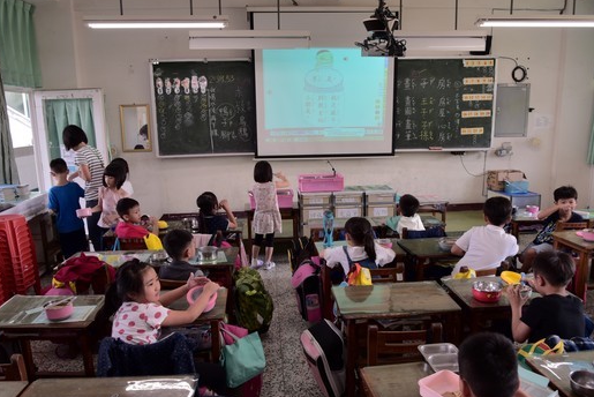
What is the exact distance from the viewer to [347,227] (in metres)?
3.20

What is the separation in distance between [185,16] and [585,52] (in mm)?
5778

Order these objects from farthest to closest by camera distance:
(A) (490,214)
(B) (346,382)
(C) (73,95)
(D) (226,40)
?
(C) (73,95) > (D) (226,40) > (A) (490,214) > (B) (346,382)

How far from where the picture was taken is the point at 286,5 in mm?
6341

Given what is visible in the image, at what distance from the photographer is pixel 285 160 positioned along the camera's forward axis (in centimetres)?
670

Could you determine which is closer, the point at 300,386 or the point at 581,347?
the point at 581,347

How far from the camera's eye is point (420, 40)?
16.5ft

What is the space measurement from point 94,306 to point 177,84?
14.2ft

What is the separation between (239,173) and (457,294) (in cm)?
452

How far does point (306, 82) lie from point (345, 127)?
82 centimetres

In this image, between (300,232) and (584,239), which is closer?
(584,239)

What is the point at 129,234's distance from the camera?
3.73 metres

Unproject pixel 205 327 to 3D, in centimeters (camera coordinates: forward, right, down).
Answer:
(268, -52, 73)

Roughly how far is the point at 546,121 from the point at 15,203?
7.02 m

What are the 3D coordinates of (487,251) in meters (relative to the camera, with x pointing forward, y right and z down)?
(3.22, 1.29, 0.36)

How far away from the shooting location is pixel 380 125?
263 inches

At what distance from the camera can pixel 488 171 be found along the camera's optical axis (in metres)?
7.07

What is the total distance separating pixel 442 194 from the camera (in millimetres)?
7092

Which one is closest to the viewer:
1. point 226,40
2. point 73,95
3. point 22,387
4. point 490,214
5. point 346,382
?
point 22,387

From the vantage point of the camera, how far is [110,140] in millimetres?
6478

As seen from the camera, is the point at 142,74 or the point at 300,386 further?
the point at 142,74

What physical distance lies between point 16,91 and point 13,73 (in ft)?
1.54

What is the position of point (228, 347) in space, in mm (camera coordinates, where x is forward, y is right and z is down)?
(2612, -376, 824)
